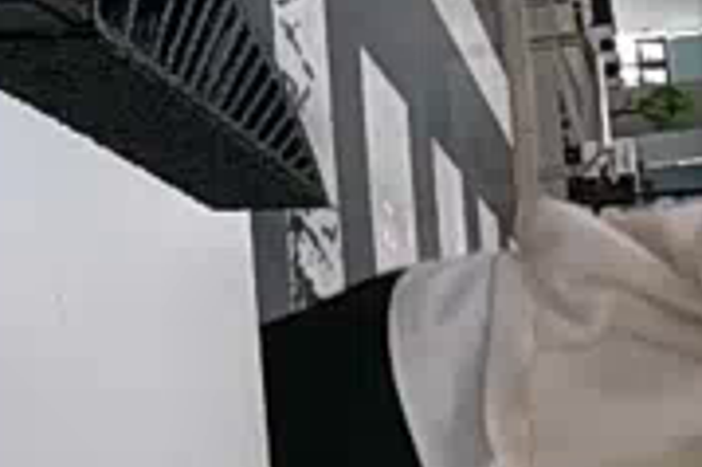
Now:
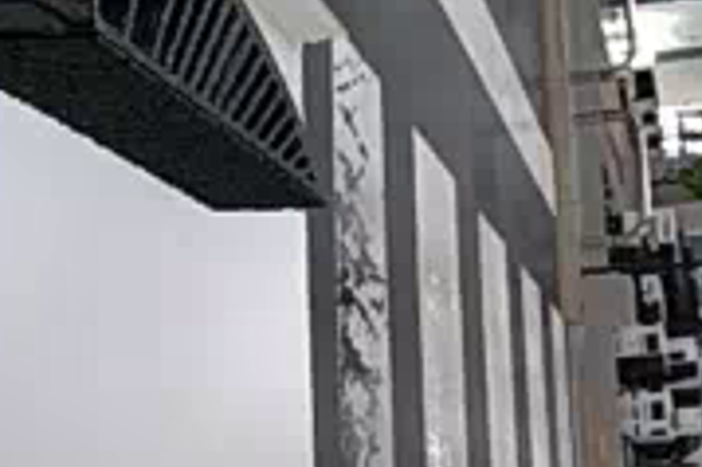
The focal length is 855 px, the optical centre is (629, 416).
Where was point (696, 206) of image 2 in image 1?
[656, 137]
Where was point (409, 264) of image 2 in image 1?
[361, 189]
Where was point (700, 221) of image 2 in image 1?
[660, 153]
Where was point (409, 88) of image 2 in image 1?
[357, 9]
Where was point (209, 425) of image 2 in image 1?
[144, 311]
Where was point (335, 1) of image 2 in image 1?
out of view
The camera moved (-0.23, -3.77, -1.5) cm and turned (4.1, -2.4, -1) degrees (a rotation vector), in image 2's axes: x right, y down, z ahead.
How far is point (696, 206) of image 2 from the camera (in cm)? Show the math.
In image 1: (656, 137)
Lens distortion: small
With the camera's turn undone = (656, 137) rotated by (-4.1, 2.4, 1) degrees = (695, 204)
Shift in y = 204 - 206 = -2 px, too small to triangulate
Depth by eye ≈ 1205.2 cm
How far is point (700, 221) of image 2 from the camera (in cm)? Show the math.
In image 1: (660, 153)
Lens distortion: small
With the camera's turn undone = (660, 153) rotated by (-4.1, 2.4, 1) degrees = (699, 219)
Shift in y = 219 - 221 = -2 px, too small to triangulate
Depth by eye ≈ 1200.6 cm
